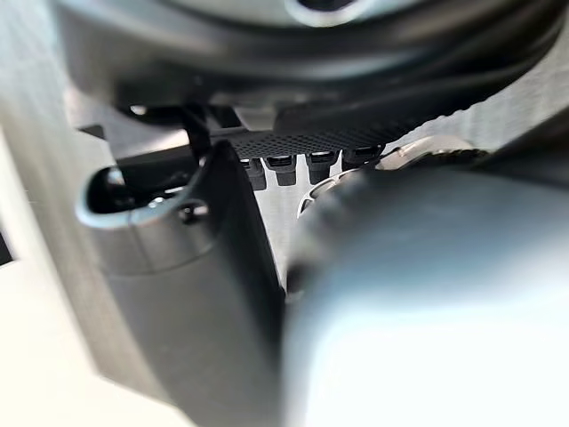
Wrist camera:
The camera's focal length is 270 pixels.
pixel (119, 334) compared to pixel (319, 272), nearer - pixel (319, 272)
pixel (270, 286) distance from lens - 2.5 inches
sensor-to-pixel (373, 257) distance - 2.5 inches
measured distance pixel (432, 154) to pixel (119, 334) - 70.4 inches
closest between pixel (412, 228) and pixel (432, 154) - pixel (412, 228)
